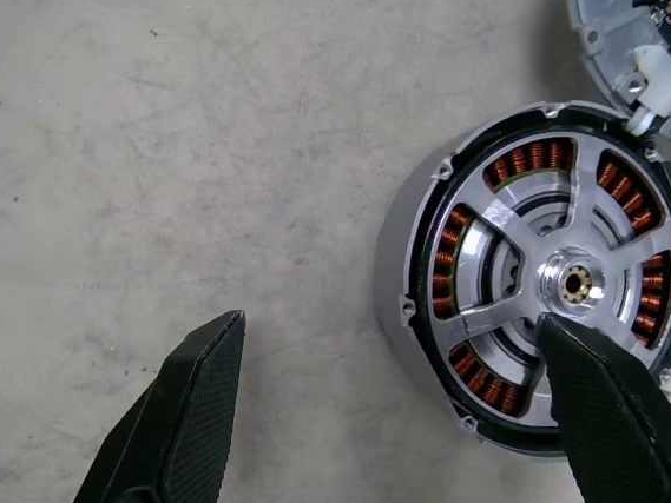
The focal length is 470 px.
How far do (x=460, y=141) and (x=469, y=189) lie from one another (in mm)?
12

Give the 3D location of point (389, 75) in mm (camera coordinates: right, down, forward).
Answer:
(16, -51, 137)

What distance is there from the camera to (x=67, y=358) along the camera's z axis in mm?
114

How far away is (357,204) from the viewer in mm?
134

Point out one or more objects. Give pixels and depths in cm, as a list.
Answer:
- silver hub (558,286): 11.4 cm

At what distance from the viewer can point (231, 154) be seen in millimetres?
124

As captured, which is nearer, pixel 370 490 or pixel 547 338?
pixel 547 338

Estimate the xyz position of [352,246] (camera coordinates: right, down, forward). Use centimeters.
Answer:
(0.5, -0.1, 13.3)

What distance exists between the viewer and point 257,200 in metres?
0.126

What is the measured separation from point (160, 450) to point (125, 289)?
0.064 metres

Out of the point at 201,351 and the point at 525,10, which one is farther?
the point at 525,10

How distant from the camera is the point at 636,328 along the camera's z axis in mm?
131

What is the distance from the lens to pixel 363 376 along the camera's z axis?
13.2 cm

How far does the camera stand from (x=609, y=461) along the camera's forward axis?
2.87 inches

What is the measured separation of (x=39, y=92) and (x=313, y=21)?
72 millimetres

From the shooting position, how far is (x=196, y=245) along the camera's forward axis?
4.77 inches

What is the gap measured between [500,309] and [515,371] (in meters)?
0.019
